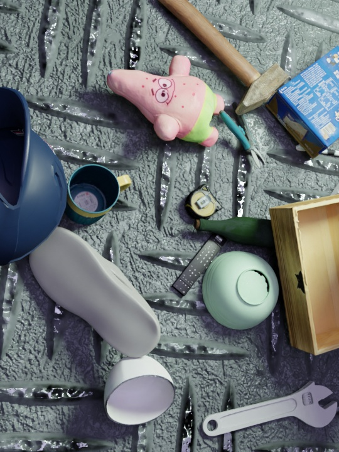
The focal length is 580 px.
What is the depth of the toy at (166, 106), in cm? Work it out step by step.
Edge pixels: (134, 69), (212, 146)
Actual span across the line of sight: about 20.3 cm
Apparent span = sqrt((212 - 134)^2 + (146 - 69)^2) = 110 px
Distance = focal length * actual span / apparent span = 580 * 20.3 / 110 = 107.0 cm
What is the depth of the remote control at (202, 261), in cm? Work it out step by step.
Edge pixels: (221, 236), (176, 293)
Actual span across the line of sight: about 13.6 cm
Apparent span = sqrt((221 - 176)^2 + (293 - 236)^2) = 73 px
Distance = focal length * actual span / apparent span = 580 * 13.6 / 73 = 108.1 cm
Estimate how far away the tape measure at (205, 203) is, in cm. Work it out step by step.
Edge pixels: (188, 213), (213, 194)
Actual span across the line of sight: about 5.9 cm
Apparent span = sqrt((213 - 188)^2 + (213 - 194)^2) = 31 px
Distance = focal length * actual span / apparent span = 580 * 5.9 / 31 = 110.4 cm
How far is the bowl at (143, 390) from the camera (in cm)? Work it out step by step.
Edge pixels: (104, 390), (175, 390)
Actual span across the line of sight: about 11.6 cm
Apparent span = 175 - 104 = 71 px
Distance = focal length * actual span / apparent span = 580 * 11.6 / 71 = 94.8 cm
